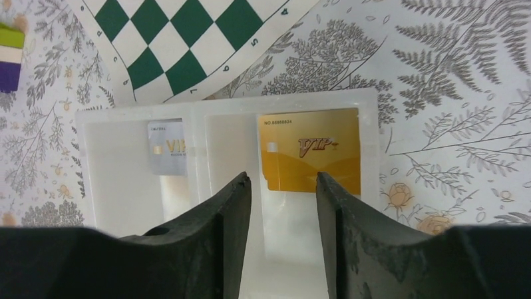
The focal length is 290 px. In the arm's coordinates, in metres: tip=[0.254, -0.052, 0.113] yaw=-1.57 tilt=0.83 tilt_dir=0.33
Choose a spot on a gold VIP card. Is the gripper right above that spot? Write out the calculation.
Gold VIP card: at (310, 140)
Where the gripper would land: (323, 153)
Error right in the image ~ -0.010 m
Error up in the image ~ 0.011 m
Image right, in the arm's axes = (cos(yaw), sin(yaw)) = (cos(-1.57), sin(-1.57)) = (0.001, -1.000)
Image up, in the arm's axes = (-sin(yaw), cos(yaw)) = (1.000, 0.001)
Move = error right * image right + error up * image up = -0.010 * (0.001, -1.000) + 0.011 * (1.000, 0.001) = (0.011, 0.010) m
New position = tip + move = (0.254, -0.052) + (0.011, 0.010) = (0.265, -0.042) m
Length of the move = sqrt(0.011**2 + 0.010**2) = 0.015 m
Lined up (within 0.02 m)? 0.015 < 0.02, so yes
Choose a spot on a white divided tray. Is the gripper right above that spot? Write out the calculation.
White divided tray: at (138, 199)
Where the gripper would land: (323, 153)
Error right in the image ~ -0.182 m
Error up in the image ~ -0.051 m
Image right, in the arm's axes = (cos(yaw), sin(yaw)) = (cos(-1.57), sin(-1.57)) = (0.001, -1.000)
Image up, in the arm's axes = (-sin(yaw), cos(yaw)) = (1.000, 0.001)
Move = error right * image right + error up * image up = -0.182 * (0.001, -1.000) + (-0.051) * (1.000, 0.001) = (-0.051, 0.182) m
New position = tip + move = (0.254, -0.052) + (-0.051, 0.182) = (0.203, 0.130) m
Length of the move = sqrt((-0.051)**2 + 0.182**2) = 0.189 m
Lined up (within 0.02 m)? 0.189 >= 0.02, so no
